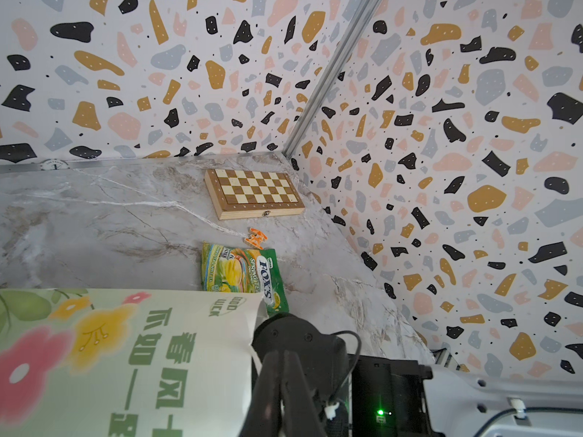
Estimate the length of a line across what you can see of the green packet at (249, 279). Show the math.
True span ≈ 16.4 cm
Edge pixels: (201, 275), (282, 283)
Apparent span = √((282 − 201)² + (283 − 275)²) = 81 px
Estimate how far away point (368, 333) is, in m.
0.563
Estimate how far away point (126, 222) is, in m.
0.442
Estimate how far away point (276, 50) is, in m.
0.562
